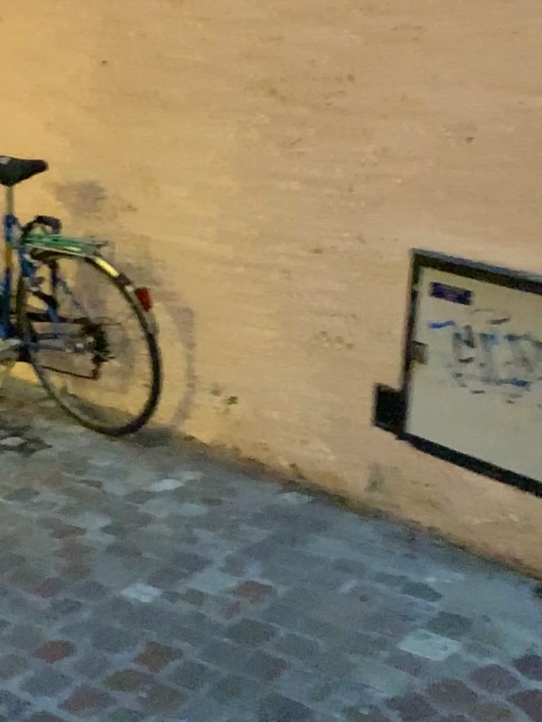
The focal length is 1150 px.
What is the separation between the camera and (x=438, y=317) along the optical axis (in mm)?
2988

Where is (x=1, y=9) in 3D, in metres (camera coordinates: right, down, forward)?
(-0.97, -1.26, 4.06)

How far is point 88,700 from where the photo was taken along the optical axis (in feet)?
7.65

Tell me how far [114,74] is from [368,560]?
1.77 meters

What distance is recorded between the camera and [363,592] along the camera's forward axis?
2.82m

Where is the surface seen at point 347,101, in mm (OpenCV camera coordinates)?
(202, -690, 3058)

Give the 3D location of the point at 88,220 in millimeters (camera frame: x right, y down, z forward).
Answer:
(-638, -490, 3974)

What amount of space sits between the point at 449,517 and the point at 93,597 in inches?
38.2

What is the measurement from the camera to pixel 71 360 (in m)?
4.19

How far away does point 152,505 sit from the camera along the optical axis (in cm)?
330

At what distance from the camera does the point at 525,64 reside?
266cm

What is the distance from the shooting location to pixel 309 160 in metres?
3.20

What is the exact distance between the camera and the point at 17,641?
255 centimetres

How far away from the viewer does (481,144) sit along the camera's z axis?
2795 mm

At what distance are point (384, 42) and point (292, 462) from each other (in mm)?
1275
